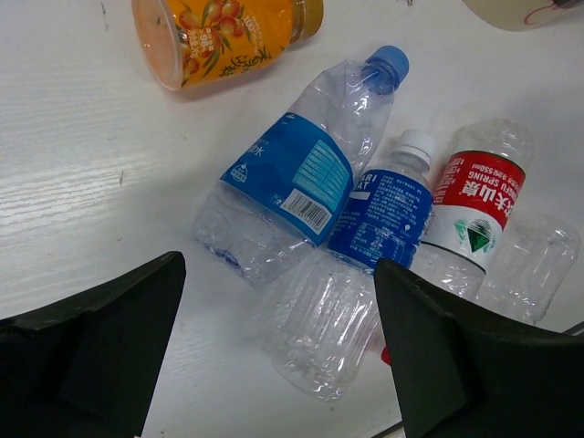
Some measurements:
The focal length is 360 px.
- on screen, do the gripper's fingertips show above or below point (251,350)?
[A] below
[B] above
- [B]
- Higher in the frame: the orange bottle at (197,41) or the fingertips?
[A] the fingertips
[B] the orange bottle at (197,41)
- [B]
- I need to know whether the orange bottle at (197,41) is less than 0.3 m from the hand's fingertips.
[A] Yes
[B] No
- [A]
